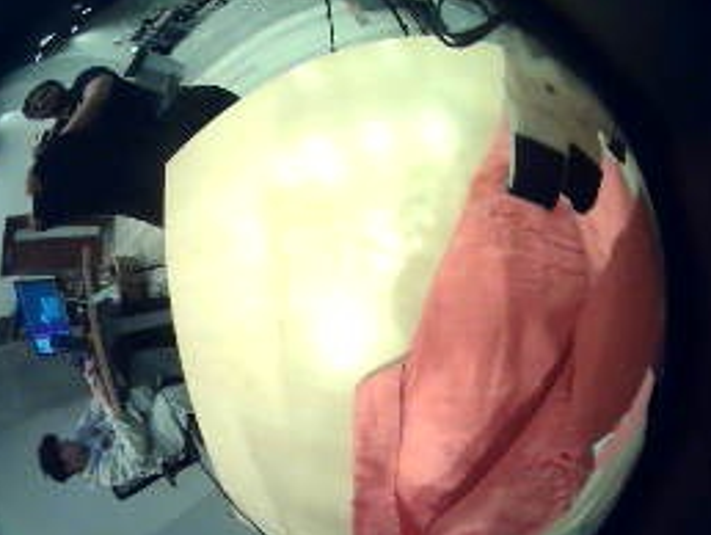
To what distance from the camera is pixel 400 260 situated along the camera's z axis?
0.475ft

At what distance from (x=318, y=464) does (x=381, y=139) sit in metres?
0.30

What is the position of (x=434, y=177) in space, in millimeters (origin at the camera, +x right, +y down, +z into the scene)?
(56, -62, 141)

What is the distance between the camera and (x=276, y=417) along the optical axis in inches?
6.54

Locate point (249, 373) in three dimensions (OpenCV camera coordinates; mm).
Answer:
(-108, 111, 177)

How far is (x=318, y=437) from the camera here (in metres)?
0.15

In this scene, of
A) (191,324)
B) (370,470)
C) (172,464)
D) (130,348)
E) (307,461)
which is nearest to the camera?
(370,470)

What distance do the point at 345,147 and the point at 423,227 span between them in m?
0.09

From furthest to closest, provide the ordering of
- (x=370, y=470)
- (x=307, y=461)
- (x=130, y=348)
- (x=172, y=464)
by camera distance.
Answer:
(x=130, y=348)
(x=172, y=464)
(x=307, y=461)
(x=370, y=470)

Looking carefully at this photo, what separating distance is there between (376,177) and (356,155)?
0.02 m

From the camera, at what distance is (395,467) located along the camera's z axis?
108mm

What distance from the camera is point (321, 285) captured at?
0.16 meters

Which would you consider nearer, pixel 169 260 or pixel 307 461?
pixel 307 461

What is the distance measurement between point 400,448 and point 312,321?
0.12 m

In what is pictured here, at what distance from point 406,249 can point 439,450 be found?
0.454 ft

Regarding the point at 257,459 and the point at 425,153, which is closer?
the point at 425,153

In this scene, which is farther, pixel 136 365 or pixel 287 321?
pixel 136 365

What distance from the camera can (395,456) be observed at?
110 mm

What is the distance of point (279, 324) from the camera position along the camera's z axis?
0.552 ft

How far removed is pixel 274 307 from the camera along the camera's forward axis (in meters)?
0.17

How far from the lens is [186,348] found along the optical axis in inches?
8.34

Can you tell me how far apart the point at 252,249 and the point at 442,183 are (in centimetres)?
16.5

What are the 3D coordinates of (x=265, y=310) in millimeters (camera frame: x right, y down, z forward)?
(-81, 38, 173)
